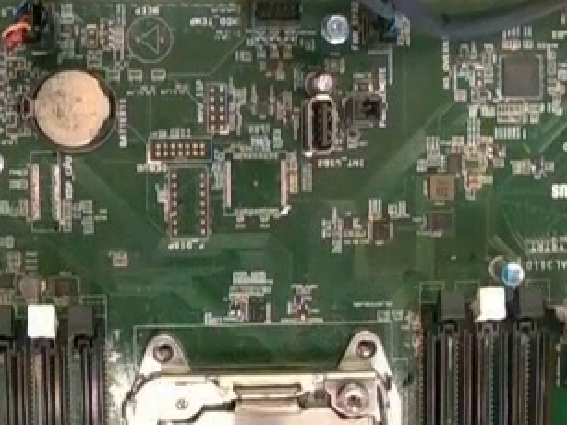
Give me the depth of the point at (187, 58). -> 0.197 m
What's the depth of the point at (458, 43) in this frame? -> 0.204 m
Tell me the distance between the camera and the point at (370, 296). -> 0.205 m
what is distance of the point at (427, 418) to the camera -> 0.206 m
Compute the depth of the point at (102, 220) in camera coordinates. -> 0.197 m
